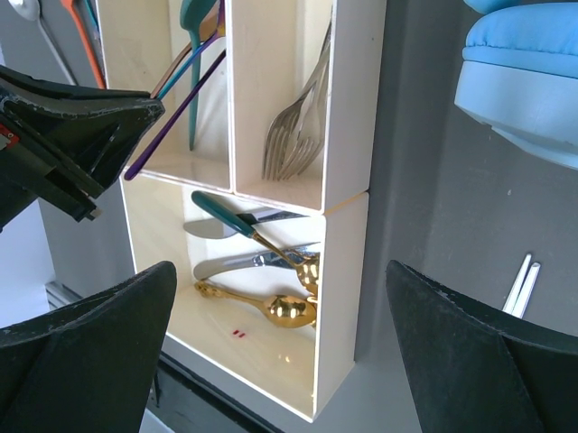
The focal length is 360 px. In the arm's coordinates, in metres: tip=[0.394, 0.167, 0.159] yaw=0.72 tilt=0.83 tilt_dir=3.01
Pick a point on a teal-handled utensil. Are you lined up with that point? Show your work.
Teal-handled utensil: pixel (308, 268)
Spot straight below the gripper: (394, 204)
Error right in the image ≈ -0.065 m
Error up in the image ≈ -0.064 m
Image right, in the arm's axes = (cos(yaw), sin(yaw)) = (cos(0.72), sin(0.72)) = (0.752, 0.659)
Image up, in the arm's axes = (-sin(yaw), cos(yaw)) = (-0.659, 0.752)
Move = error right × image right + error up × image up = -0.065 × (0.752, 0.659) + (-0.064) × (-0.659, 0.752) = (-0.007, -0.091) m
Target = tip + move = (0.394, 0.167) + (-0.007, -0.091) = (0.387, 0.076) m
Distance to move = √((-0.007)² + (-0.091)²) = 0.091 m
Lined up (within 0.02 m)? 0.091 ≥ 0.02, so no
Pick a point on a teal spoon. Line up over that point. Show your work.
Teal spoon: pixel (191, 17)
Spot straight below the gripper: (394, 204)
Error right in the image ≈ -0.129 m
Error up in the image ≈ 0.127 m
Image right, in the arm's axes = (cos(yaw), sin(yaw)) = (cos(0.72), sin(0.72)) = (0.752, 0.659)
Image up, in the arm's axes = (-sin(yaw), cos(yaw)) = (-0.659, 0.752)
Move = error right × image right + error up × image up = -0.129 × (0.752, 0.659) + 0.127 × (-0.659, 0.752) = (-0.181, 0.010) m
Target = tip + move = (0.394, 0.167) + (-0.181, 0.010) = (0.213, 0.177) m
Distance to move = √((-0.181)² + 0.010²) = 0.181 m
Already lined up (within 0.02 m)? 0.181 ≥ 0.02, so no
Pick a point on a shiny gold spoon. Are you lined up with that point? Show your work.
Shiny gold spoon: pixel (285, 311)
Spot straight below the gripper: (394, 204)
Error right in the image ≈ -0.089 m
Error up in the image ≈ -0.115 m
Image right, in the arm's axes = (cos(yaw), sin(yaw)) = (cos(0.72), sin(0.72)) = (0.752, 0.659)
Image up, in the arm's axes = (-sin(yaw), cos(yaw)) = (-0.659, 0.752)
Move = error right × image right + error up × image up = -0.089 × (0.752, 0.659) + (-0.115) × (-0.659, 0.752) = (0.009, -0.145) m
Target = tip + move = (0.394, 0.167) + (0.009, -0.145) = (0.403, 0.022) m
Distance to move = √(0.009² + (-0.145)²) = 0.145 m
Lined up (within 0.02 m)? 0.145 ≥ 0.02, so no
